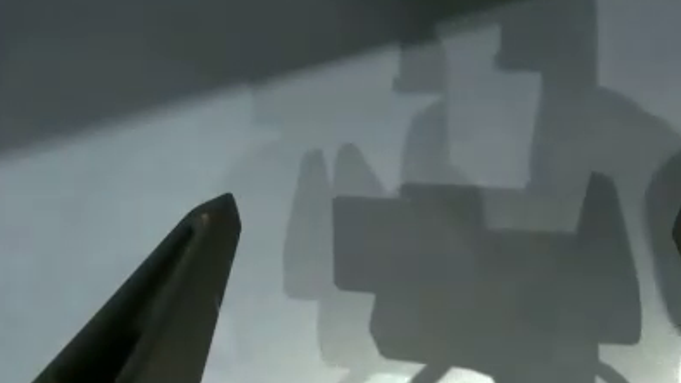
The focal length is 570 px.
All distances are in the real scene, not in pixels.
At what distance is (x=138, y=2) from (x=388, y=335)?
15.4cm

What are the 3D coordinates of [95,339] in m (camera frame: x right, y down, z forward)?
(-0.038, 0.023, 0.092)

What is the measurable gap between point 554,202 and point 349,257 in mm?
68

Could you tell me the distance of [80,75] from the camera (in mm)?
233

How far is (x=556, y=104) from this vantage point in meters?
0.172

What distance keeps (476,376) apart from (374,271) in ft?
0.151

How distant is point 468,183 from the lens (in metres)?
0.177

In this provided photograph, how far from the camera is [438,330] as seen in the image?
0.566ft

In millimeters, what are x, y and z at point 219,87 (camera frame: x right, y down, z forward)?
(-41, -36, 212)

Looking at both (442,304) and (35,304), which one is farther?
(35,304)

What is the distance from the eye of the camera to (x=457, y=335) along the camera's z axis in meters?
0.170

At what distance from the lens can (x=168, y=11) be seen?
224 mm

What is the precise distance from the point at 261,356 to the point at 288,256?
35 mm

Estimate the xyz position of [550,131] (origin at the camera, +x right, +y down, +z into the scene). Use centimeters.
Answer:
(6.6, -1.9, 17.1)

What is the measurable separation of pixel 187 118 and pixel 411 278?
0.329ft

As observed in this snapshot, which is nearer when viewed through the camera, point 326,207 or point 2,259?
point 326,207

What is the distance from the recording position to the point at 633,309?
0.154m

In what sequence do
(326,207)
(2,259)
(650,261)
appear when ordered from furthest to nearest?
(2,259) > (326,207) > (650,261)

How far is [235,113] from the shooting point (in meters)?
0.209

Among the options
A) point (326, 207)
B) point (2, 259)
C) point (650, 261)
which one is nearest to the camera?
point (650, 261)

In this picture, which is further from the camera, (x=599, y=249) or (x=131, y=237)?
(x=131, y=237)

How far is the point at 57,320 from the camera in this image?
0.219m

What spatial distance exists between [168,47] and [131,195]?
0.056m
